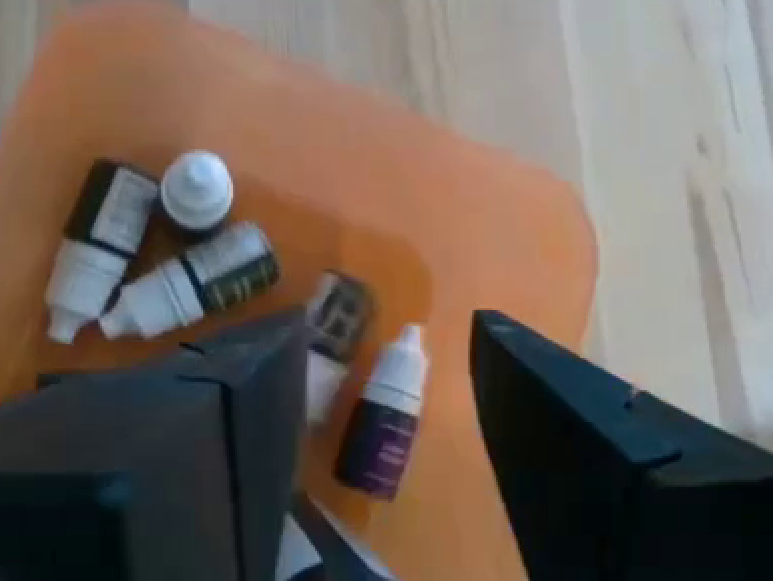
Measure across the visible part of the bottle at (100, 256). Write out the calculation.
Real span: about 1.6 cm
Edges: (64, 241), (125, 266)
Span in the image = sqrt((125 - 64)^2 + (266 - 241)^2) = 66 px
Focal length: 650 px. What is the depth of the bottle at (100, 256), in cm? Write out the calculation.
Distance = focal length * real span / span in the image = 650 * 1.6 / 66 = 15.8 cm
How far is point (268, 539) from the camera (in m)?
0.08
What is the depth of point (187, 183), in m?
0.15
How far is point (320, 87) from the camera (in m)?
0.20
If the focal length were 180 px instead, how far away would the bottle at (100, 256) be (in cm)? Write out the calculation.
Distance = focal length * real span / span in the image = 180 * 1.6 / 66 = 4.4 cm
